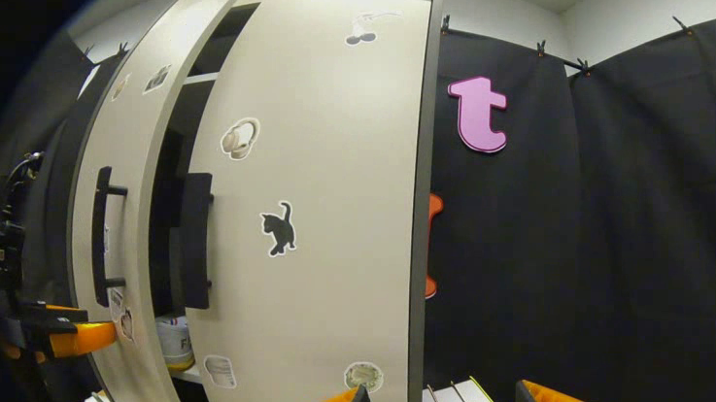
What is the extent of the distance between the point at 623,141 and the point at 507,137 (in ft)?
1.33

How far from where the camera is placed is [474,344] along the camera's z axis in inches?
29.64

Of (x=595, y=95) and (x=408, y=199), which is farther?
(x=595, y=95)

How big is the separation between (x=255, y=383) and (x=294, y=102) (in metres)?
0.23

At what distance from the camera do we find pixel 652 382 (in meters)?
0.42

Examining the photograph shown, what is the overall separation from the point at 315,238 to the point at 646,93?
3.690 ft

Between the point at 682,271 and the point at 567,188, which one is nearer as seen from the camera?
the point at 682,271

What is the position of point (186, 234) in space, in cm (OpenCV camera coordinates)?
(-10.9, 1.8, 17.3)

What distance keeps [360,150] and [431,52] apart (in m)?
0.12

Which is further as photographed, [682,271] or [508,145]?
[508,145]

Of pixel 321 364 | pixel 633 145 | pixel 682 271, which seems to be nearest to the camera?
pixel 321 364

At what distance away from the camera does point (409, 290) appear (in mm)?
206

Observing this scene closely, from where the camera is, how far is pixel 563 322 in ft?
2.48

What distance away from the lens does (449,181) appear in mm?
857

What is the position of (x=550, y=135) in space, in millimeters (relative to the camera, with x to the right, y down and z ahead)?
(631, -279, 899)

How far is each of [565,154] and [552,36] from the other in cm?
94.1

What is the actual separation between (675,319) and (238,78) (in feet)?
3.40

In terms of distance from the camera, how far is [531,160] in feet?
2.87

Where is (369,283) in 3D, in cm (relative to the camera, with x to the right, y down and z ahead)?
(0.7, 6.2, 20.4)

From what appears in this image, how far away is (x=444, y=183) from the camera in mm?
855

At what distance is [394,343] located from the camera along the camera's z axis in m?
0.20

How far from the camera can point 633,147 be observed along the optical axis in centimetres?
68.9

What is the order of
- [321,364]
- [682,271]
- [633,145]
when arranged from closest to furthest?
[321,364]
[682,271]
[633,145]
